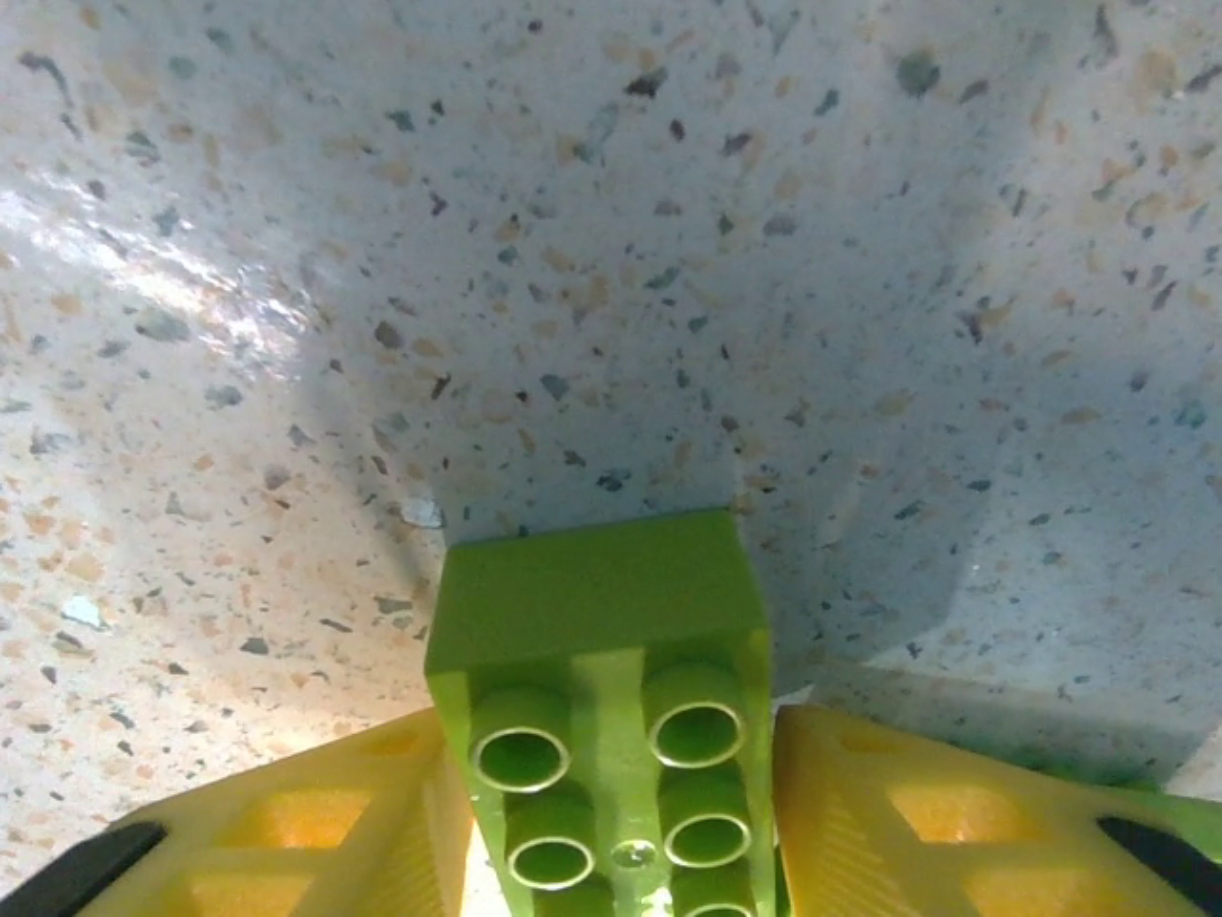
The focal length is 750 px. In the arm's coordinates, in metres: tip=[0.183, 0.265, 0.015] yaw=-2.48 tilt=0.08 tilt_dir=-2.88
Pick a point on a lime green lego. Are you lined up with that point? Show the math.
Lime green lego: pixel (594, 633)
Where the gripper would land: (624, 743)
Error right in the picture ≈ -0.004 m
Error up in the picture ≈ 0.029 m
Picture right, in the arm's axes = (cos(yaw), sin(yaw)) = (cos(-2.48), sin(-2.48)) = (-0.789, -0.614)
Picture up, in the arm's axes = (-sin(yaw), cos(yaw)) = (0.614, -0.789)
Move = error right · picture right + error up · picture up = -0.004 · (-0.789, -0.614) + 0.029 · (0.614, -0.789) = (0.021, -0.020) m
New position = tip + move = (0.183, 0.265) + (0.021, -0.020) = (0.204, 0.245) m
Length of the move = √(0.021² + (-0.020)²) = 0.029 m
Lined up (within 0.02 m)? 0.029 ≥ 0.02, so no
